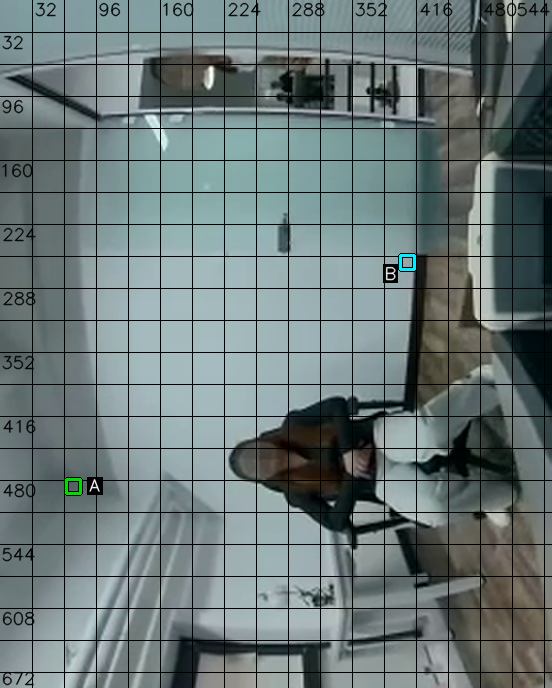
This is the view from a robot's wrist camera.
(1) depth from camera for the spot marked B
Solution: about 210 centimeters
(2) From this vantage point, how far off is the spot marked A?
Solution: about 323 centimeters
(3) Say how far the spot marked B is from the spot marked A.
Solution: about 371 centimeters
